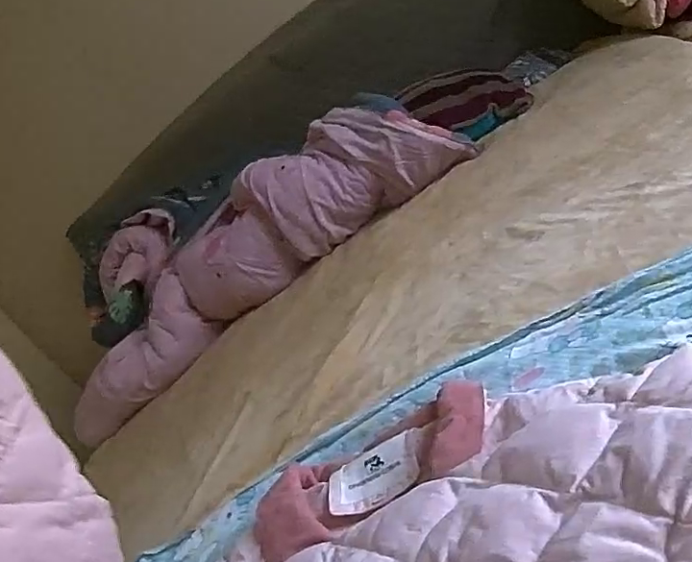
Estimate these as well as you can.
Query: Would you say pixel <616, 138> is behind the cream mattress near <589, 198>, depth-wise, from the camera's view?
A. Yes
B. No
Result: A.
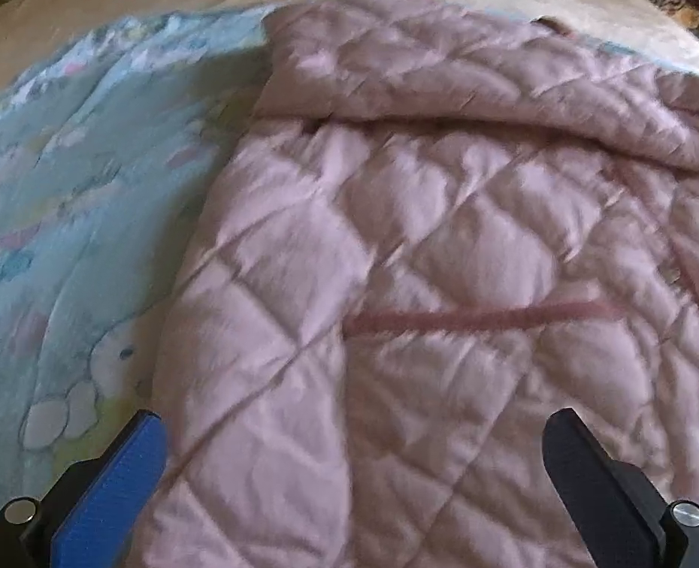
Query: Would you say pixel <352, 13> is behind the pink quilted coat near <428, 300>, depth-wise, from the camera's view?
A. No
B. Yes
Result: B.
